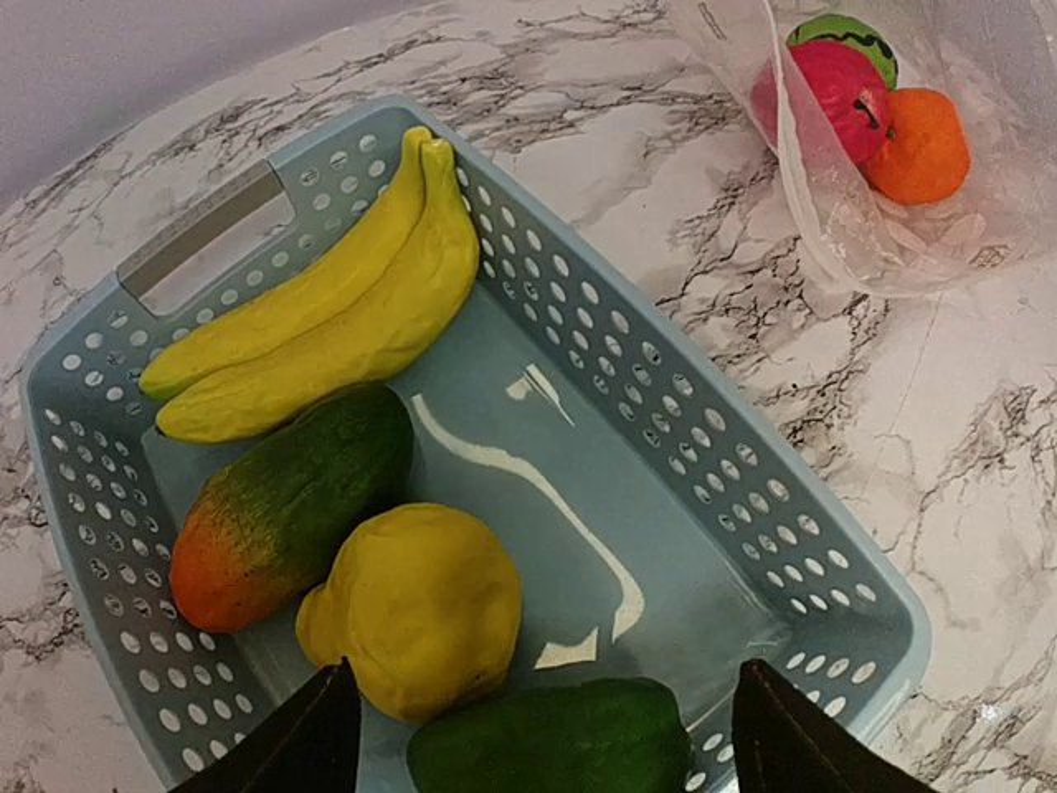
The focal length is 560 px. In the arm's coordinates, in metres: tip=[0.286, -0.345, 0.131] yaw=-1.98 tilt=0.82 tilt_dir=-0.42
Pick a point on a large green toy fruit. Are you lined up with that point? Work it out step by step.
Large green toy fruit: pixel (843, 28)
Where the gripper would land if lowered straight down: (542, 659)
Gap right in the picture ≈ 0.196 m
Gap up in the picture ≈ 0.330 m
Picture right, in the arm's axes = (cos(yaw), sin(yaw)) = (cos(-1.98), sin(-1.98)) = (-0.398, -0.917)
Picture up, in the arm's axes = (-sin(yaw), cos(yaw)) = (0.917, -0.398)
Move = gap right × picture right + gap up × picture up = 0.196 × (-0.398, -0.917) + 0.330 × (0.917, -0.398) = (0.225, -0.311) m
Target = tip + move = (0.286, -0.345) + (0.225, -0.311) = (0.511, -0.656) m
Length of the move = √(0.225² + (-0.311)²) = 0.384 m
Lined up (within 0.02 m)? 0.384 ≥ 0.02, so no
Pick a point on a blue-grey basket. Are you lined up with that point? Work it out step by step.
Blue-grey basket: pixel (681, 546)
Where the gripper would land if lowered straight down: (542, 659)
Gap right in the picture ≈ 0.058 m
Gap up in the picture ≈ 0.044 m
Picture right, in the arm's axes = (cos(yaw), sin(yaw)) = (cos(-1.98), sin(-1.98)) = (-0.398, -0.917)
Picture up, in the arm's axes = (-sin(yaw), cos(yaw)) = (0.917, -0.398)
Move = gap right × picture right + gap up × picture up = 0.058 × (-0.398, -0.917) + 0.044 × (0.917, -0.398) = (0.017, -0.071) m
Target = tip + move = (0.286, -0.345) + (0.017, -0.071) = (0.303, -0.416) m
Length of the move = √(0.017² + (-0.071)²) = 0.073 m
Lined up (within 0.02 m)? 0.073 ≥ 0.02, so no
